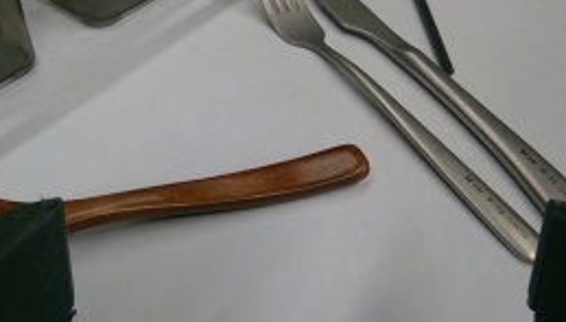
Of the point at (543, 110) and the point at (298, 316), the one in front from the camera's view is the point at (298, 316).
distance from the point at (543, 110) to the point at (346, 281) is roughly 137 millimetres
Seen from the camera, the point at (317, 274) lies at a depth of 151 millimetres.
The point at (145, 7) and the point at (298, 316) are 170 millimetres apart.
